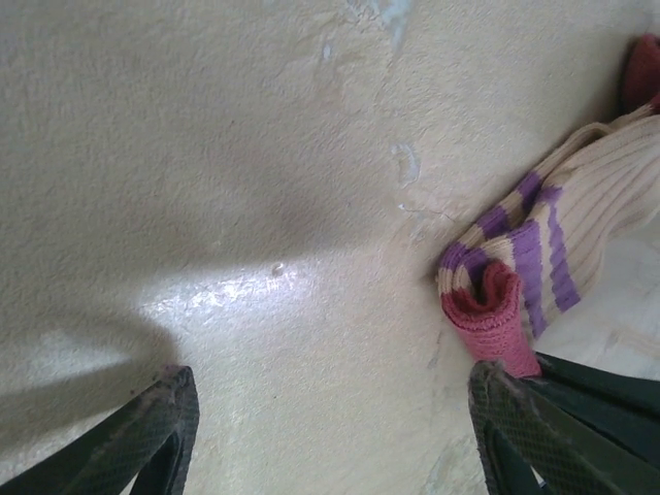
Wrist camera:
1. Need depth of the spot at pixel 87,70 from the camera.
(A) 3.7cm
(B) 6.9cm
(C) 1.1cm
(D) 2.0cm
(B) 6.9cm
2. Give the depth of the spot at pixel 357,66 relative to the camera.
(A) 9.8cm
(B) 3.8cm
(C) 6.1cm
(A) 9.8cm
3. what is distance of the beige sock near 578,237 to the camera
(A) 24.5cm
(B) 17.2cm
(B) 17.2cm
